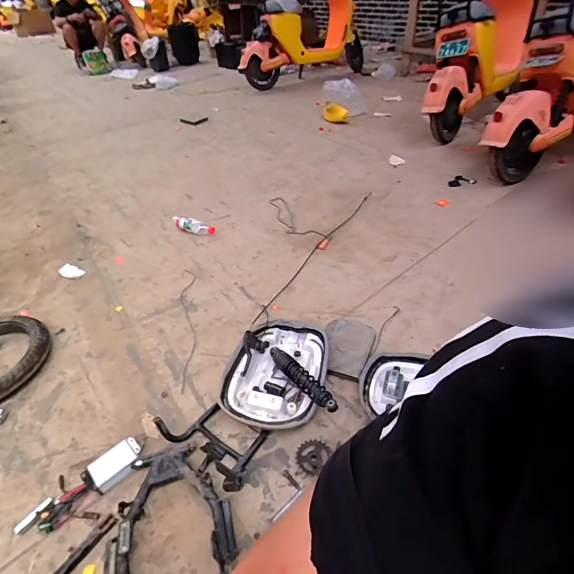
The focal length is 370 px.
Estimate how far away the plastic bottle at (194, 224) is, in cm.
170.8
